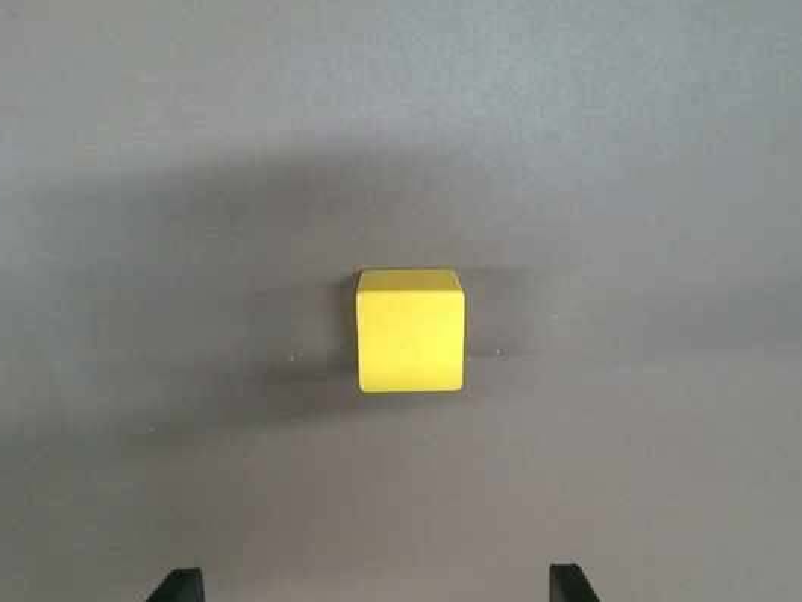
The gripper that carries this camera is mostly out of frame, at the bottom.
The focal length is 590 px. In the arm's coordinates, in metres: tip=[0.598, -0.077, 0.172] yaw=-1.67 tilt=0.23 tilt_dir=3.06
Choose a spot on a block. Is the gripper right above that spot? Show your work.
Block: pixel (410, 311)
Spot straight below the gripper: (391, 365)
Gap right in the picture: about 0.011 m
Gap up in the picture: about 0.043 m
Picture right, in the arm's axes = (cos(yaw), sin(yaw)) = (cos(-1.67), sin(-1.67)) = (-0.099, -0.995)
Picture up, in the arm's axes = (-sin(yaw), cos(yaw)) = (0.995, -0.099)
Move = gap right * picture right + gap up * picture up = 0.011 * (-0.099, -0.995) + 0.043 * (0.995, -0.099) = (0.042, -0.015) m
Goal = tip + move = (0.598, -0.077) + (0.042, -0.015) = (0.640, -0.092) m
Length of the move = sqrt(0.042^2 + (-0.015)^2) = 0.045 m
Lined up (within 0.02 m)? 0.045 >= 0.02, so no
